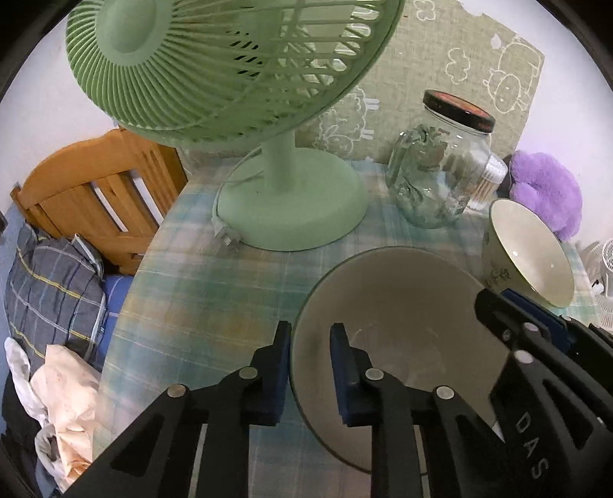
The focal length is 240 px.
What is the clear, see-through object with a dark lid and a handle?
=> A glass jar
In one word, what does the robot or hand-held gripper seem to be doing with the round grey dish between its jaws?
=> Grasping
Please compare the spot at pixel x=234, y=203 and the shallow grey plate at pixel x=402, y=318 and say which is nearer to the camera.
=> The shallow grey plate at pixel x=402, y=318
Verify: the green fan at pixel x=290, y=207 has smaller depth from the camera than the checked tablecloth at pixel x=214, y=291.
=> No
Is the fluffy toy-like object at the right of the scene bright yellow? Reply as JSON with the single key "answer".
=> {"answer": "no"}
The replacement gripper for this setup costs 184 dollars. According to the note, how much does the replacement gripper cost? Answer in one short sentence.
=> The replacement gripper costs 184 dollars.
